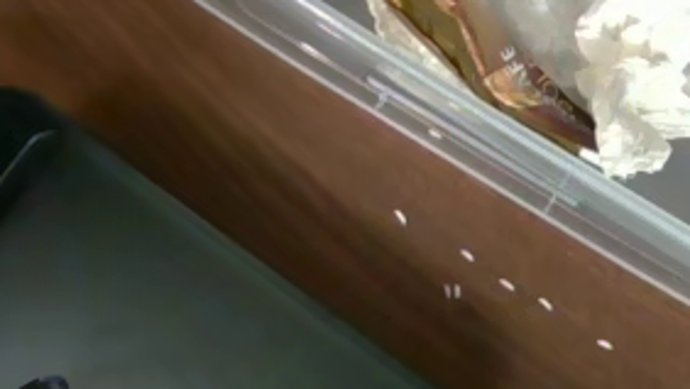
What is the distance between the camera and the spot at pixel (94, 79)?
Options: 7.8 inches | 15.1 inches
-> 15.1 inches
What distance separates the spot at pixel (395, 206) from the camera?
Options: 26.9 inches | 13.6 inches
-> 13.6 inches
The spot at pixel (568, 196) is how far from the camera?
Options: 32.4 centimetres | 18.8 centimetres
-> 32.4 centimetres
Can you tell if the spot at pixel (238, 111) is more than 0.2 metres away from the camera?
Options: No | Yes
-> Yes
